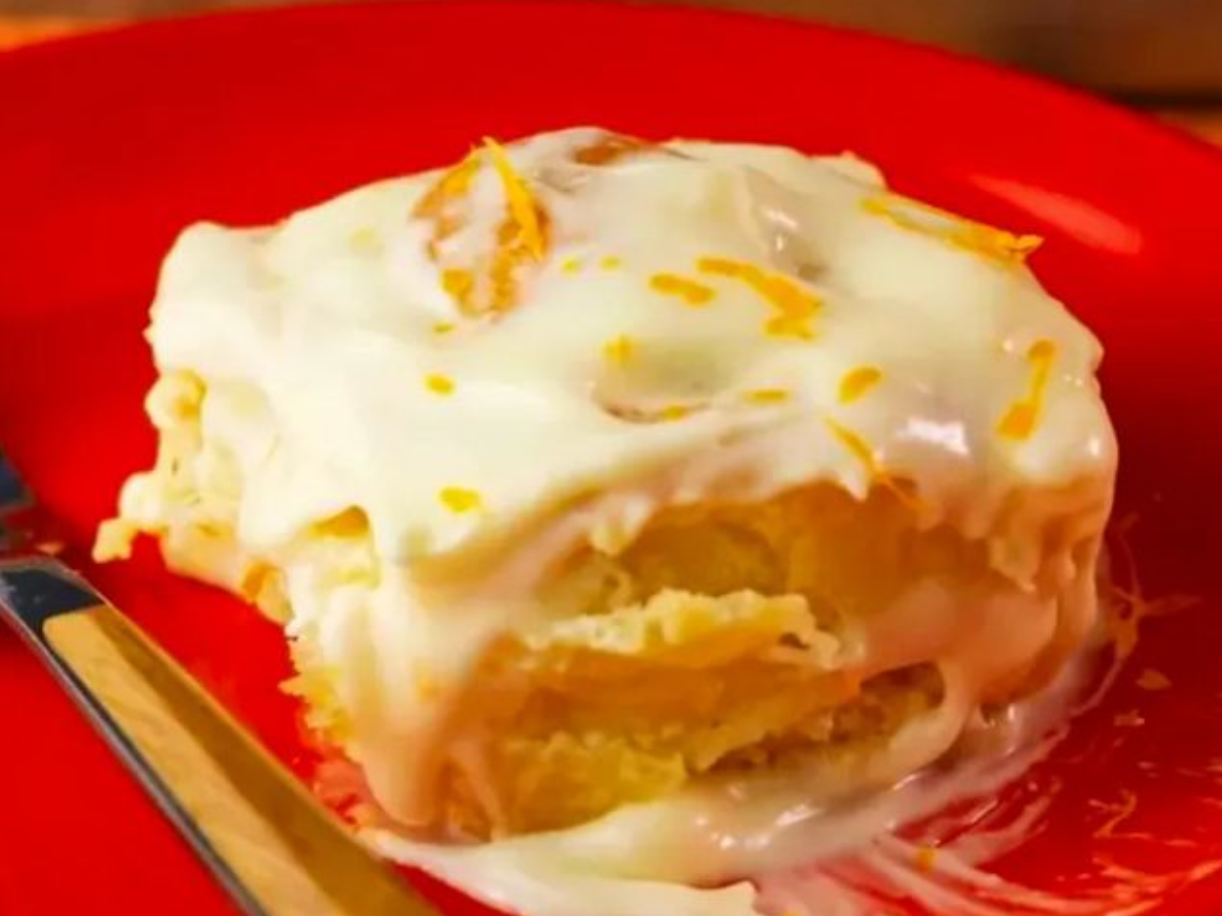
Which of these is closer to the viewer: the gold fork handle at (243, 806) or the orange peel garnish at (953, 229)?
the gold fork handle
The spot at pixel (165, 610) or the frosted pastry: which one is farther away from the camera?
the spot at pixel (165, 610)
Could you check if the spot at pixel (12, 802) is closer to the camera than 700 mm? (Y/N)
Y
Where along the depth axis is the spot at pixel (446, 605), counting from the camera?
approx. 293 mm
